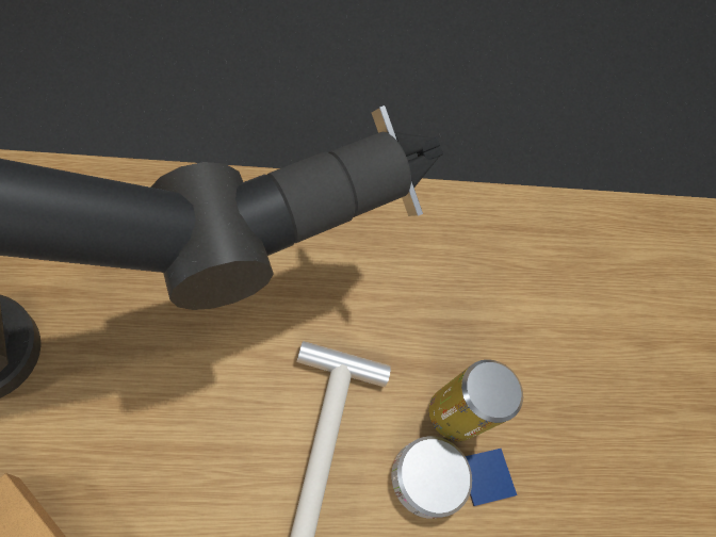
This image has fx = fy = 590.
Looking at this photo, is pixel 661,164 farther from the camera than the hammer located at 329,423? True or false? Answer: True
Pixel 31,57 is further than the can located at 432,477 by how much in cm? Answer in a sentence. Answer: The depth offset of pixel 31,57 relative to the can located at 432,477 is 92.6 cm.
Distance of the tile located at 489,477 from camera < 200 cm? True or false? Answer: True
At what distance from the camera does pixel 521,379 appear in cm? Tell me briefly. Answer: Pixel 521,379 lies at roughly 76.6 cm from the camera.
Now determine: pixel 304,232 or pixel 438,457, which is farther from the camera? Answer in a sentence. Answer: Between pixel 304,232 and pixel 438,457, the one lying at greater depth is pixel 438,457.
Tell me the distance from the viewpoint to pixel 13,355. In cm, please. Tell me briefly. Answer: The range from the camera to pixel 13,355 is 62.2 cm.
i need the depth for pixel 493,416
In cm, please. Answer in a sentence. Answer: Relative to the camera, pixel 493,416 sits at a depth of 60.9 cm.
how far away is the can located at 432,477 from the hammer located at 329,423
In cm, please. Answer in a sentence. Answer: The actual distance between the hammer located at 329,423 and the can located at 432,477 is close to 12.6 cm.
